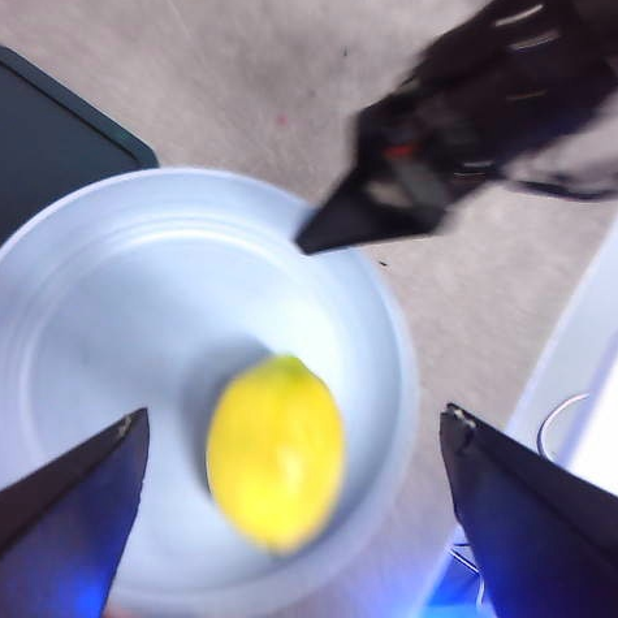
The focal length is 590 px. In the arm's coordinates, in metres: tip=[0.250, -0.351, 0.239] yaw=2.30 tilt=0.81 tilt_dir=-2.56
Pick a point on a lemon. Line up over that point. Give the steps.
Lemon: pixel (275, 439)
Where the gripper would land: (240, 535)
Gap right in the image ≈ 0.009 m
Gap up in the image ≈ 0.031 m
Image right, in the arm's axes = (cos(yaw), sin(yaw)) = (cos(2.30), sin(2.30)) = (-0.666, 0.746)
Image up, in the arm's axes = (-sin(yaw), cos(yaw)) = (-0.746, -0.666)
Move = gap right × image right + gap up × image up = 0.009 × (-0.666, 0.746) + 0.031 × (-0.746, -0.666) = (-0.029, -0.014) m
New position = tip + move = (0.250, -0.351) + (-0.029, -0.014) = (0.221, -0.365) m
Length of the move = √((-0.029)² + (-0.014)²) = 0.032 m
Lined up before moving (within 0.02 m)? 0.032 ≥ 0.02, so no
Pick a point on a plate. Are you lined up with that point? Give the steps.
Plate: pixel (159, 280)
Where the gripper would land: (240, 535)
Gap right in the image ≈ -0.052 m
Gap up in the image ≈ 0.132 m
Image right, in the arm's axes = (cos(yaw), sin(yaw)) = (cos(2.30), sin(2.30)) = (-0.666, 0.746)
Image up, in the arm's axes = (-sin(yaw), cos(yaw)) = (-0.746, -0.666)
Move = gap right × image right + gap up × image up = -0.052 × (-0.666, 0.746) + 0.132 × (-0.746, -0.666) = (-0.064, -0.127) m
New position = tip + move = (0.250, -0.351) + (-0.064, -0.127) = (0.186, -0.478) m
Length of the move = √((-0.064)² + (-0.127)²) = 0.142 m
Lined up (within 0.02 m)? 0.142 ≥ 0.02, so no
